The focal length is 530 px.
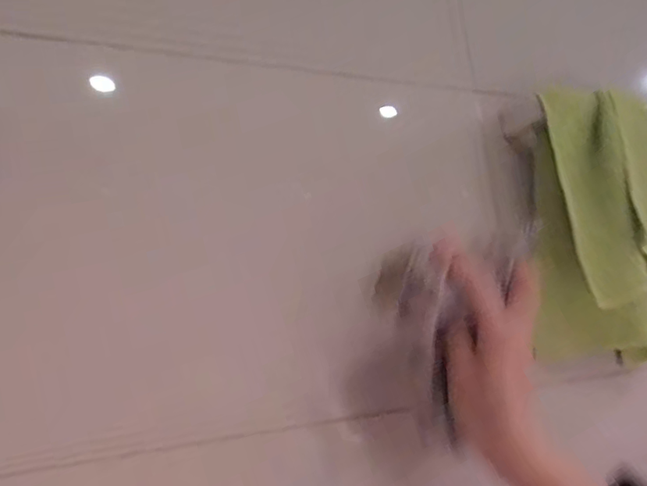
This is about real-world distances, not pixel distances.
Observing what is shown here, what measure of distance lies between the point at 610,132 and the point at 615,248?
0.385 feet

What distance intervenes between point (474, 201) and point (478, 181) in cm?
2.2

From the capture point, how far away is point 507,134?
0.515 metres

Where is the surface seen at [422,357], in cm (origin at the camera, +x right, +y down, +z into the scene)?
(6.6, 7.6, 34.5)

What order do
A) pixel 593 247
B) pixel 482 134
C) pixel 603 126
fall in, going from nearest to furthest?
pixel 593 247 → pixel 603 126 → pixel 482 134

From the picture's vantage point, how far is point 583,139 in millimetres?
473

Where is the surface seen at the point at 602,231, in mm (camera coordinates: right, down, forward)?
(238, -10, 435)

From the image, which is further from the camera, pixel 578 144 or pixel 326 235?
pixel 326 235

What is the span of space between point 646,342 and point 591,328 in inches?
1.89

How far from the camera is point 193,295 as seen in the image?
0.561m

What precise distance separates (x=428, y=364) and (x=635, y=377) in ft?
0.957

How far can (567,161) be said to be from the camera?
1.496 feet

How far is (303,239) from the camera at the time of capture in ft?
1.894

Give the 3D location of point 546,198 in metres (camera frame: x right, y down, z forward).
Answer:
(0.208, -0.042, 0.477)

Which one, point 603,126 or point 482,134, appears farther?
point 482,134

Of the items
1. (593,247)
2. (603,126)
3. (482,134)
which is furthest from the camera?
(482,134)

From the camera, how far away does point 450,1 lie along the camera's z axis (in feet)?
1.830

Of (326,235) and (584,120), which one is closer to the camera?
(584,120)

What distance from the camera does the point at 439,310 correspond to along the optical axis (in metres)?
0.337

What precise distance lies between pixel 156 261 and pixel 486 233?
0.334m

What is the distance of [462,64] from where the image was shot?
55.1 cm

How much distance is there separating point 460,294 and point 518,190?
20.6 cm

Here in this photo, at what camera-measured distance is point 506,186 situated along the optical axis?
0.505 m
